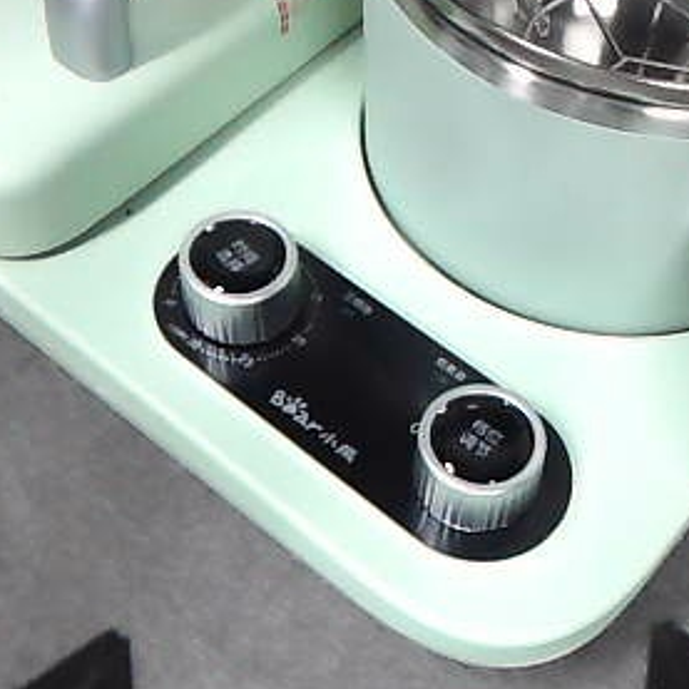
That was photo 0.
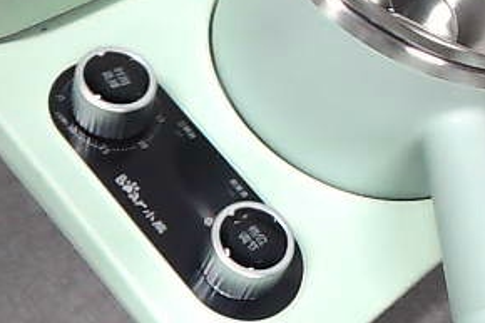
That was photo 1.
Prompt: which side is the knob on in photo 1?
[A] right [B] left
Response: [B]

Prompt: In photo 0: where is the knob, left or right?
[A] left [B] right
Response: [B]

